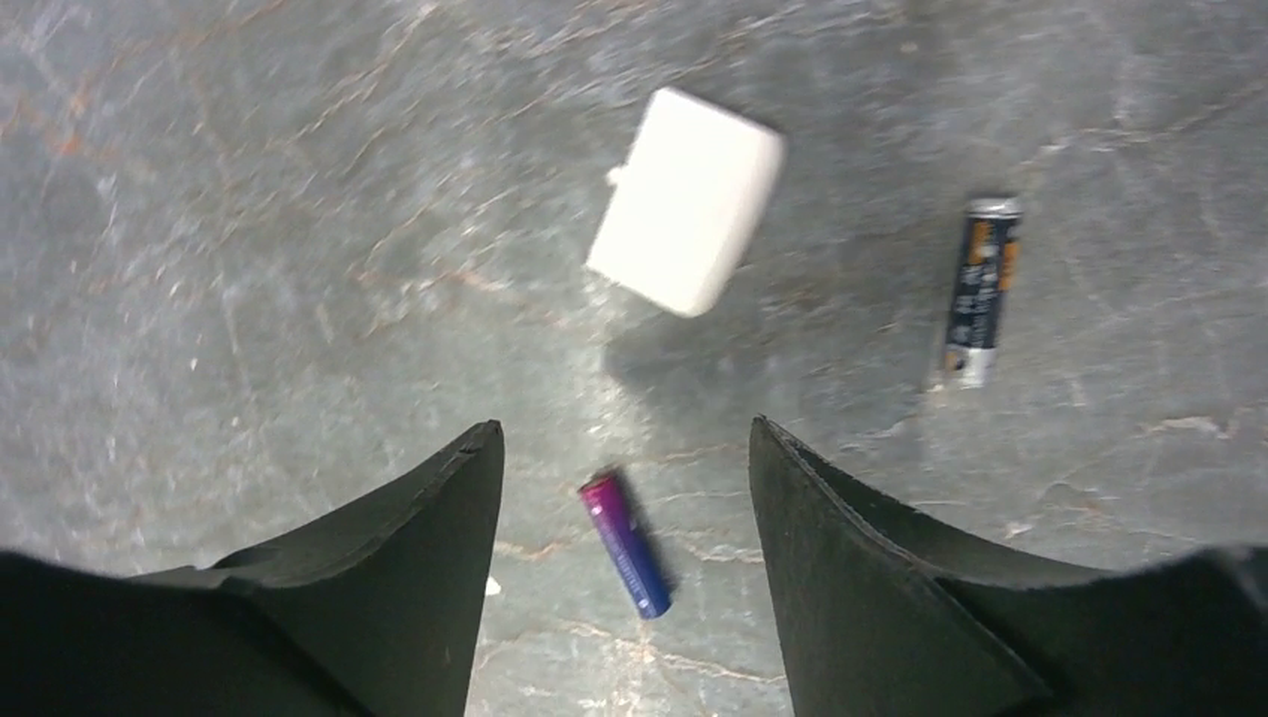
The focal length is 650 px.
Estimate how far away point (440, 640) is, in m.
0.098
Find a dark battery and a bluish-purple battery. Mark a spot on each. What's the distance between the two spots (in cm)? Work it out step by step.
Dark battery: at (989, 253), depth: about 14.0 cm
Bluish-purple battery: at (600, 492), depth: about 18.7 cm
Difference across the image: about 10.6 cm
Depth difference = 18.7 - 14.0 = 4.7 cm
Total distance = sqrt(difference across the image^2 + depth difference^2) = sqrt(10.6^2 + 4.7^2) = 11.6 cm
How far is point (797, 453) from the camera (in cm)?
11.7
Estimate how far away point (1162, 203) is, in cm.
13.5
